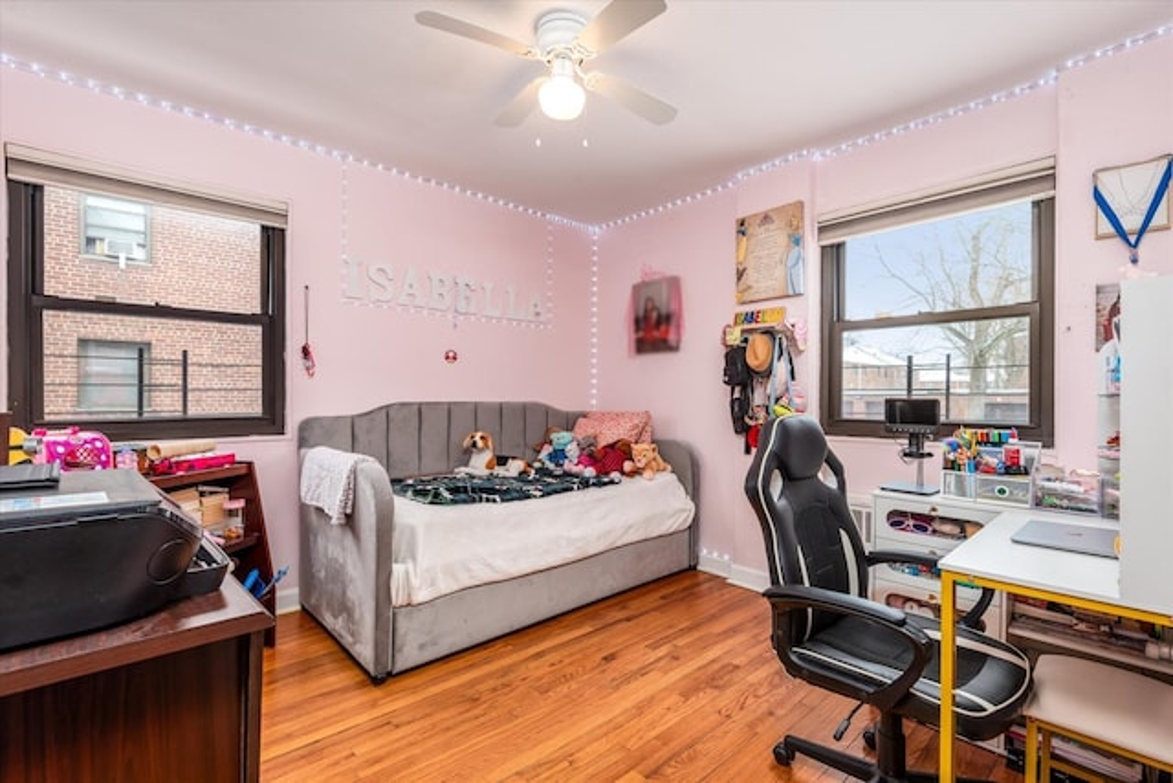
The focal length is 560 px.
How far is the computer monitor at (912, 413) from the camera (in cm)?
240.6
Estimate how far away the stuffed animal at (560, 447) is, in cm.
375.3
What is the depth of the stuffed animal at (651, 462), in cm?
356.2
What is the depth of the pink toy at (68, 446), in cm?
188.4
